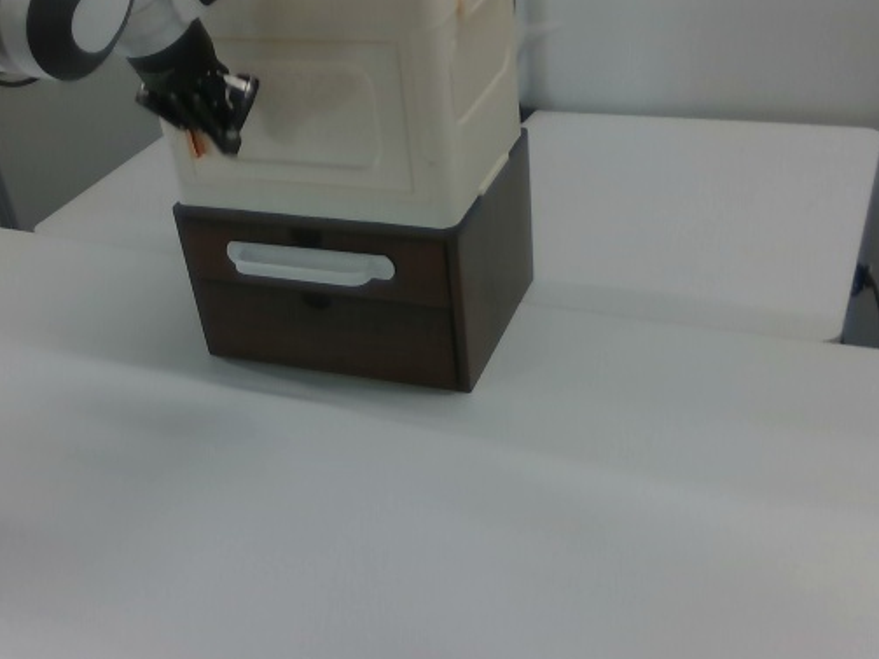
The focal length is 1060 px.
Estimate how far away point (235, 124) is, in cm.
103.8
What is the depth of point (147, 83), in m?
0.971
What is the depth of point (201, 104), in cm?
100.7
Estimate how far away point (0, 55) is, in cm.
81.4
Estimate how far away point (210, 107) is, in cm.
101.6
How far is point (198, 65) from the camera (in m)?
0.961
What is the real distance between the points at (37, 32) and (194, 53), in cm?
19.1
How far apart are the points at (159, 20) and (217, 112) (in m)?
0.145
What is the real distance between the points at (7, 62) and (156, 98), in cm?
23.3
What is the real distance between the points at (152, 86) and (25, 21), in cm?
19.8
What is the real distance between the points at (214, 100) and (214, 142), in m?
0.072
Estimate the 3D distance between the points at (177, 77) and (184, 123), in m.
0.103
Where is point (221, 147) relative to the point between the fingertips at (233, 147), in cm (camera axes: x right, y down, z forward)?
-1.1, 0.3, -1.4
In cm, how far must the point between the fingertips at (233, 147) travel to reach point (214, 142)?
2.7
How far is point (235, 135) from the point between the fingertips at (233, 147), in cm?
3.1
